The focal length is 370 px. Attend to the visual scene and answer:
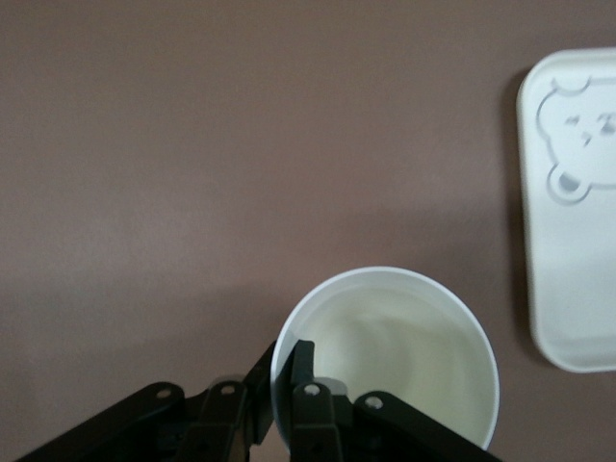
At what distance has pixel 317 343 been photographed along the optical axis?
0.207 m

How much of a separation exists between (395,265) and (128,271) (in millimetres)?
189

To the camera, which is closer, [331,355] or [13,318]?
[331,355]

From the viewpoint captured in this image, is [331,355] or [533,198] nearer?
[331,355]

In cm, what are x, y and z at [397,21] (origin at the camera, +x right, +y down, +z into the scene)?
(6.2, -15.5, 26.8)

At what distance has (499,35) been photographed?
270 millimetres

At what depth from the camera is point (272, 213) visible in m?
0.265

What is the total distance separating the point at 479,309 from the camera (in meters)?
0.268

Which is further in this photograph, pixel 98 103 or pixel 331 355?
pixel 98 103

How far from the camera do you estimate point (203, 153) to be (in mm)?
264

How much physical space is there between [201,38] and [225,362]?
0.761 ft

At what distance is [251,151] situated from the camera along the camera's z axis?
0.265m

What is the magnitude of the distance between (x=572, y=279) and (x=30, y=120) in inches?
15.86

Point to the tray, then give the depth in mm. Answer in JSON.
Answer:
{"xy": [578, 241], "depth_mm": 266}

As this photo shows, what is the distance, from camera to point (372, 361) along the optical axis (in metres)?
0.205

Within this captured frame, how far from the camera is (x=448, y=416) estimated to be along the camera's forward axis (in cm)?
16.0

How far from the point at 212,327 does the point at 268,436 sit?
8.7cm

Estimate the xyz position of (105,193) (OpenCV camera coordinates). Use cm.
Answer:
(-14.6, -2.9, 26.3)
